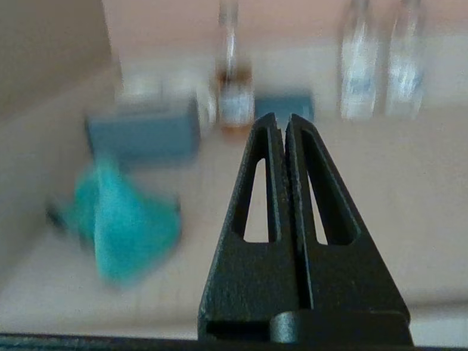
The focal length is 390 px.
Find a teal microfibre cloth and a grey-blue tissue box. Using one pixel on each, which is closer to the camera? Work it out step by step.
Teal microfibre cloth: pixel (119, 219), depth ≈ 40.6 cm
Grey-blue tissue box: pixel (146, 132), depth ≈ 59.6 cm
Compare the depths: 40.6 < 59.6
Answer: teal microfibre cloth
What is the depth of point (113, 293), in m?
0.37
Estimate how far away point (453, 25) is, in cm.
77.3
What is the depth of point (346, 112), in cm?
76.6
